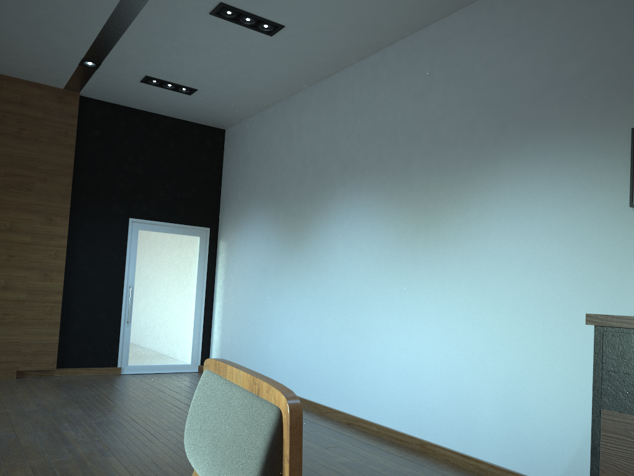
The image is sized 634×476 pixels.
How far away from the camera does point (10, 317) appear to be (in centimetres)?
673

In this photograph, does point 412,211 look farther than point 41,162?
No

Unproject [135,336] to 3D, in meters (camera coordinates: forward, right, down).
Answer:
(7.70, -2.55, 1.02)

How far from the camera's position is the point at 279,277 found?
22.2 feet

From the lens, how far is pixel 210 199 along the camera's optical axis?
833 centimetres

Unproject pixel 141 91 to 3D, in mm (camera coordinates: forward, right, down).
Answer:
(7030, -2250, -2202)

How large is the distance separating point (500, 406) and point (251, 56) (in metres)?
4.21

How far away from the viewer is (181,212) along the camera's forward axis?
8.08 meters

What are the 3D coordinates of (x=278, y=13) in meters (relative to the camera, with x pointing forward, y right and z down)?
(4.86, -0.34, -2.21)

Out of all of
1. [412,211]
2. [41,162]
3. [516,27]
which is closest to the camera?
[516,27]

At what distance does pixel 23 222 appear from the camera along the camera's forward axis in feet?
22.4

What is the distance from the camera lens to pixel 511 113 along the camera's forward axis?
4.11m

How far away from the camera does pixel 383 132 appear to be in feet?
17.5

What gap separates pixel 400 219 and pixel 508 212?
117cm

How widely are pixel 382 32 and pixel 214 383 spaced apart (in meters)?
4.85

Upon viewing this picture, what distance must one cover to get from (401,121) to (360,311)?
185 cm

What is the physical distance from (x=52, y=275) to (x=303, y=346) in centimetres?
342

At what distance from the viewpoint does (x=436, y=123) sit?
4.74 metres

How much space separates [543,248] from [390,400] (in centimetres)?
197

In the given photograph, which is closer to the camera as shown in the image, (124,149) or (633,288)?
(633,288)

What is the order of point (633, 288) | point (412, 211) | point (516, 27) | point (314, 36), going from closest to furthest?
point (633, 288) < point (516, 27) < point (412, 211) < point (314, 36)

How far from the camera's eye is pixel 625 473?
2535mm

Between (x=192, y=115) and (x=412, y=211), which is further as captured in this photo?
(x=192, y=115)
